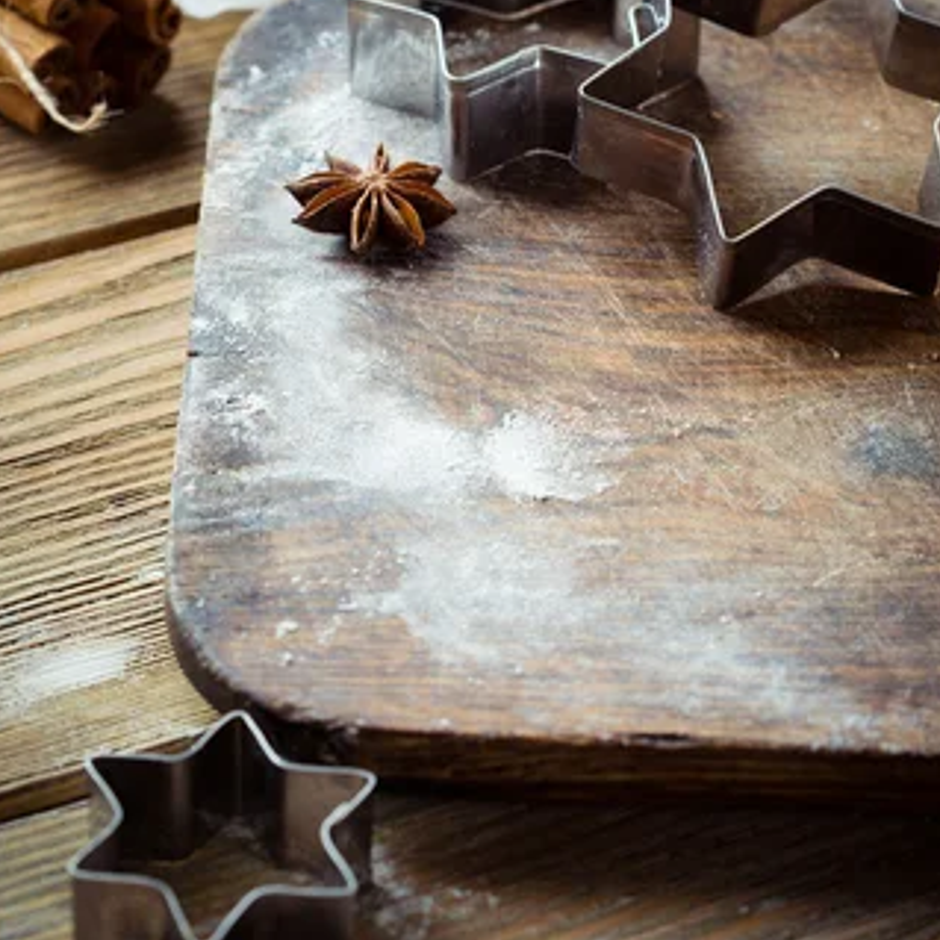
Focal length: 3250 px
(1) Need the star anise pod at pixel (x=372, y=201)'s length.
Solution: 2.7 centimeters
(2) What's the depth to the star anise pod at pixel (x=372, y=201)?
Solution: 52.3 centimeters
